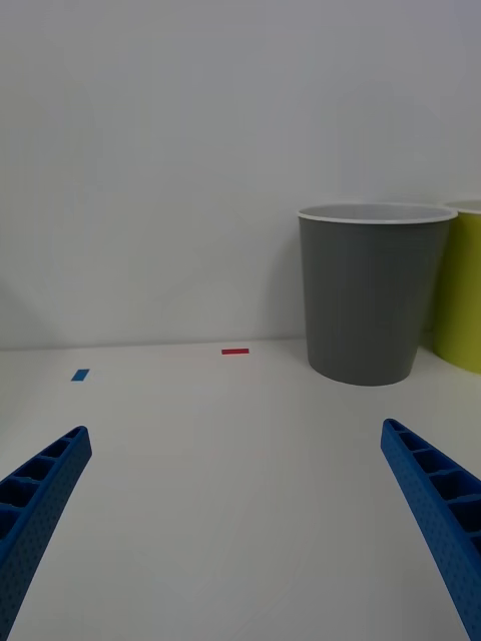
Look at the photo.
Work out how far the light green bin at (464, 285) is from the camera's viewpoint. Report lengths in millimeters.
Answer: about 538 millimeters
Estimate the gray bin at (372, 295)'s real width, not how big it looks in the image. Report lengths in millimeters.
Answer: about 165 millimeters
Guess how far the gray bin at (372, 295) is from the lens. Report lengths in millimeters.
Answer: about 477 millimeters
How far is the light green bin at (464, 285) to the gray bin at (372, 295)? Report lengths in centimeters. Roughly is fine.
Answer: about 16 centimeters
